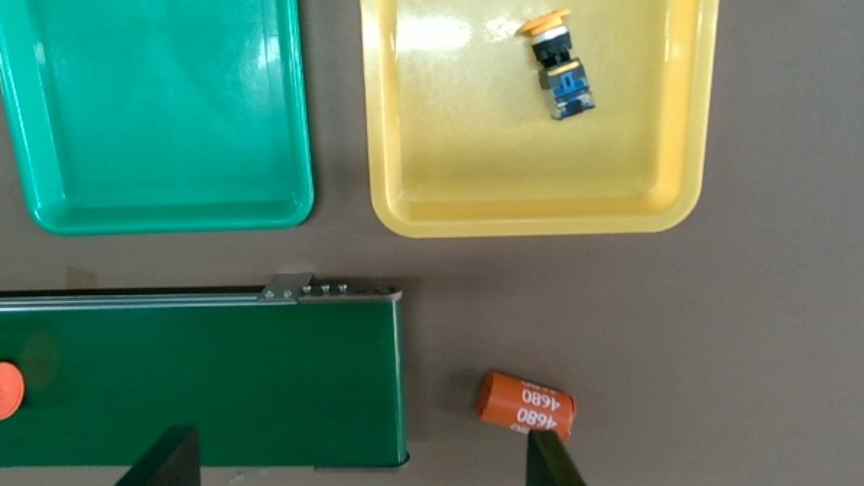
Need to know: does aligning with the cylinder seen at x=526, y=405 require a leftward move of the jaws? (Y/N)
N
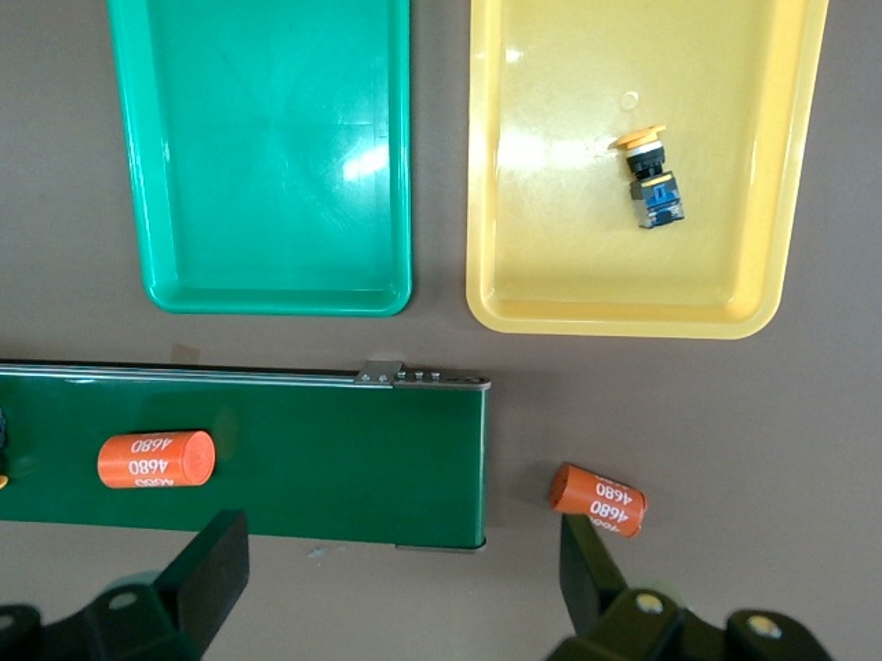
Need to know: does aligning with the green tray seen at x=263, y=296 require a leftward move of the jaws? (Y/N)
Y
